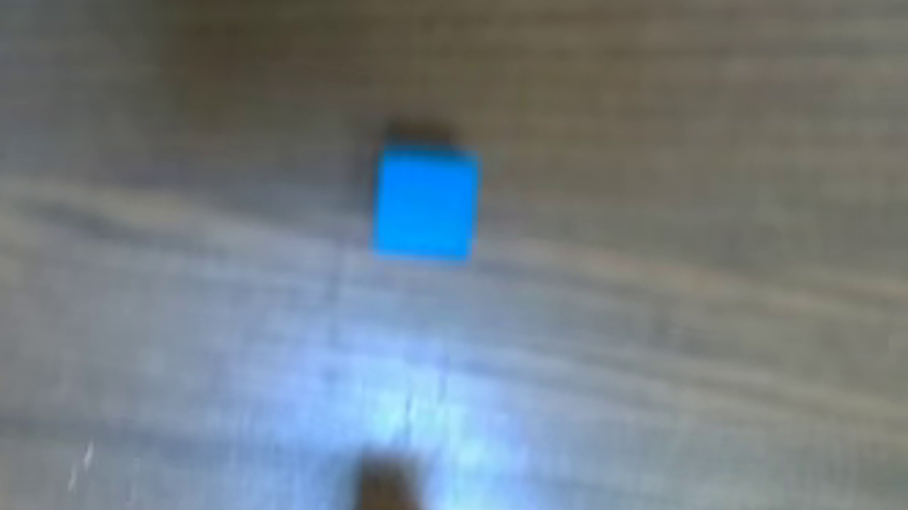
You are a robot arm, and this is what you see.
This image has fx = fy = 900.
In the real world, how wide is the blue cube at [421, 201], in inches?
about 1.1 in
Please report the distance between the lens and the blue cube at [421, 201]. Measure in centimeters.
about 24.3 cm
